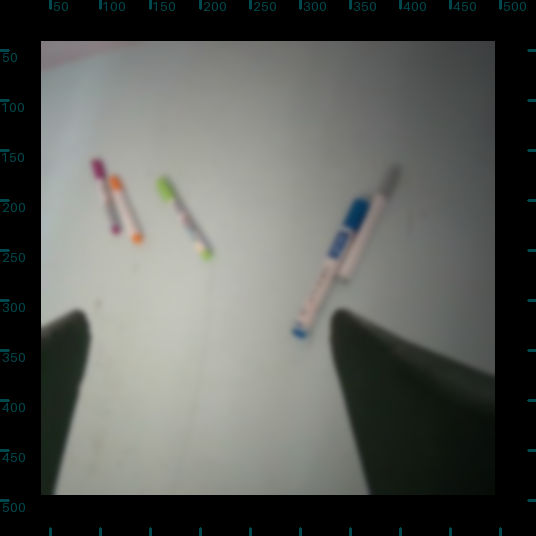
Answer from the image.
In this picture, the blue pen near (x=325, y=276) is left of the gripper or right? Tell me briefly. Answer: My answer: right.
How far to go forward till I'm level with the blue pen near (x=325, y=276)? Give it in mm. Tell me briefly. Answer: 154 millimeters forward.
